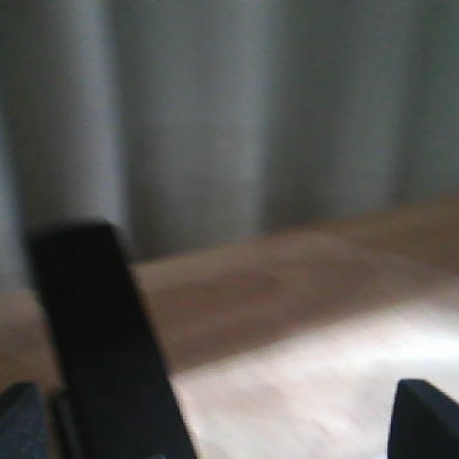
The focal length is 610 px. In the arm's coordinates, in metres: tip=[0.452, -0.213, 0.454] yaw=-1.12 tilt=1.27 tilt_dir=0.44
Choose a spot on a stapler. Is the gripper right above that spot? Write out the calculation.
Stapler: at (105, 345)
Where the gripper would land: below the image
Gap right in the image ~ -0.036 m
Gap up in the image ~ 0.072 m
Image right, in the arm's axes = (cos(yaw), sin(yaw)) = (cos(-1.12), sin(-1.12)) = (0.436, -0.900)
Image up, in the arm's axes = (-sin(yaw), cos(yaw)) = (0.900, 0.436)
Move = gap right * image right + gap up * image up = -0.036 * (0.436, -0.900) + 0.072 * (0.900, 0.436) = (0.049, 0.064) m
Goal = tip + move = (0.452, -0.213) + (0.049, 0.064) = (0.501, -0.149) m
Distance to move = sqrt(0.049**2 + 0.064**2) = 0.081 m
Lined up (within 0.02 m)? 0.081 >= 0.02, so no
